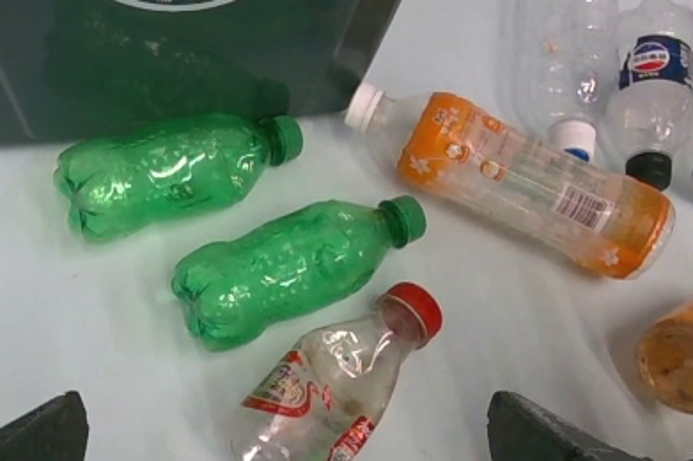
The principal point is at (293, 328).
### camera frame (x right, y down, z forward): where is the small orange-filled bottle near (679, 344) relative to the fingertip point, in mm?
[235, -8, 265]

